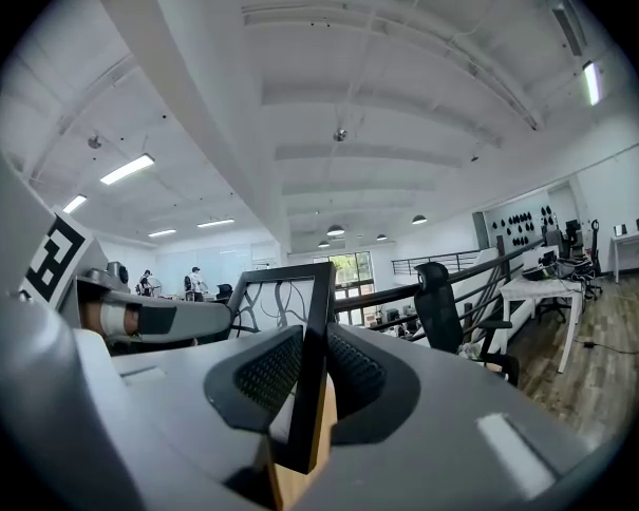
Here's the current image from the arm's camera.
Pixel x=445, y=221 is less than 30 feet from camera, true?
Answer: yes
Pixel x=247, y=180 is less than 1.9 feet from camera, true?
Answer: no
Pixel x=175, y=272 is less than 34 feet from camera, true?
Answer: yes
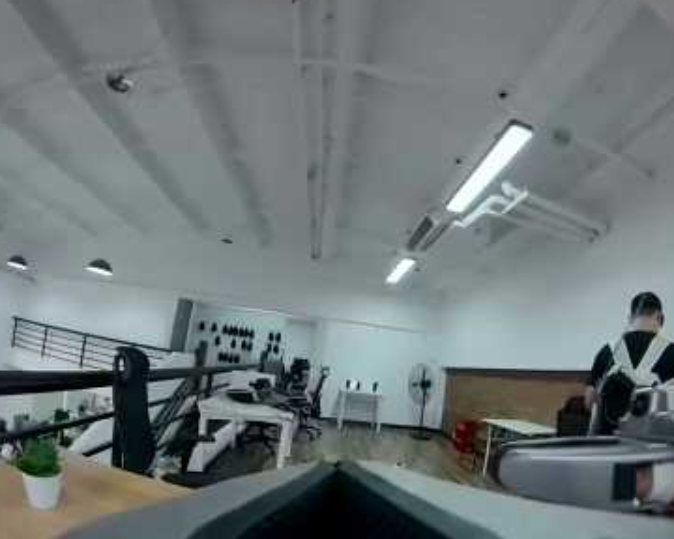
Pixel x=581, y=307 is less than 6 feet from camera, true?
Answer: no
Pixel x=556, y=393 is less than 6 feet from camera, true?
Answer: no
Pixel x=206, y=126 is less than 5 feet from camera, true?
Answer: no
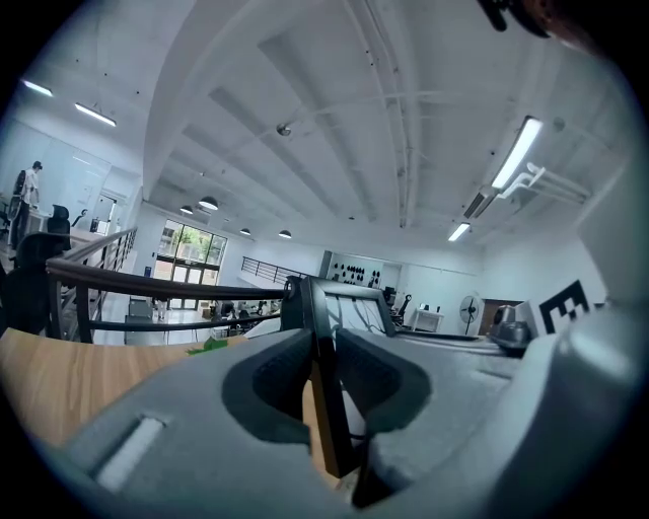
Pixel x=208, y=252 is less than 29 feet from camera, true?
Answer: yes
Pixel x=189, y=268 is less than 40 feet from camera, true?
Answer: yes
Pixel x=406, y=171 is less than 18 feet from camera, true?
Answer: yes
